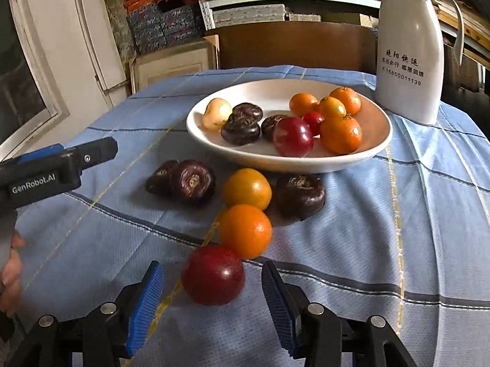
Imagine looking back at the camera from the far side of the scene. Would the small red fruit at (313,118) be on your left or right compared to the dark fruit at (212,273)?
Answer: left
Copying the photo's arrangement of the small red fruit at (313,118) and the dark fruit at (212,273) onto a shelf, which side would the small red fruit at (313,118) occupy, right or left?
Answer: right
